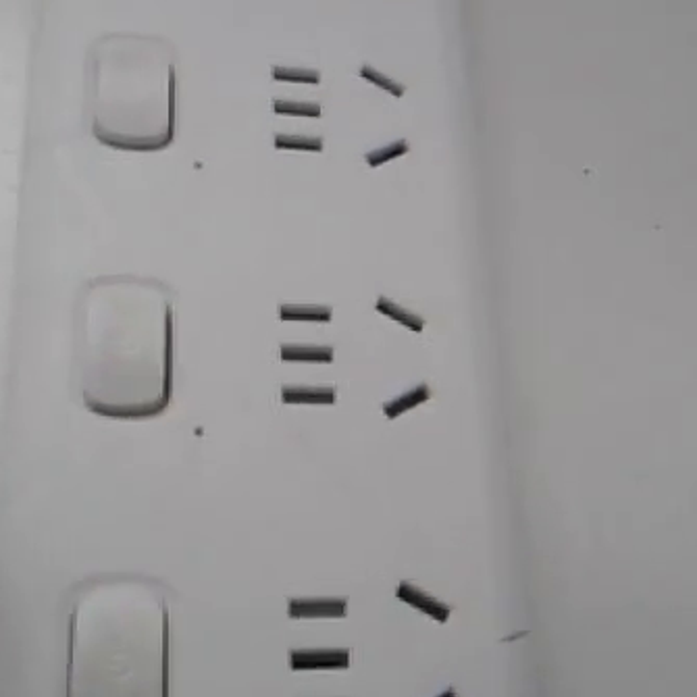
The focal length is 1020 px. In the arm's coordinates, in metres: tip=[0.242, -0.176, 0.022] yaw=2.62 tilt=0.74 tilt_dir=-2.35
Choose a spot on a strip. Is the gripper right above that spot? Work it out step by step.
Strip: pixel (286, 452)
Spot straight below the gripper: (338, 665)
Offset right in the image ~ -0.008 m
Offset up in the image ~ 0.028 m
Image right, in the arm's axes = (cos(yaw), sin(yaw)) = (cos(2.62), sin(2.62)) = (-0.867, 0.498)
Image up, in the arm's axes = (-sin(yaw), cos(yaw)) = (-0.498, -0.867)
Move = offset right * image right + offset up * image up = -0.008 * (-0.867, 0.498) + 0.028 * (-0.498, -0.867) = (-0.007, -0.028) m
New position = tip + move = (0.242, -0.176) + (-0.007, -0.028) = (0.235, -0.204) m
Length of the move = sqrt((-0.007)**2 + (-0.028)**2) = 0.029 m
Lined up (within 0.02 m)? 0.029 >= 0.02, so no
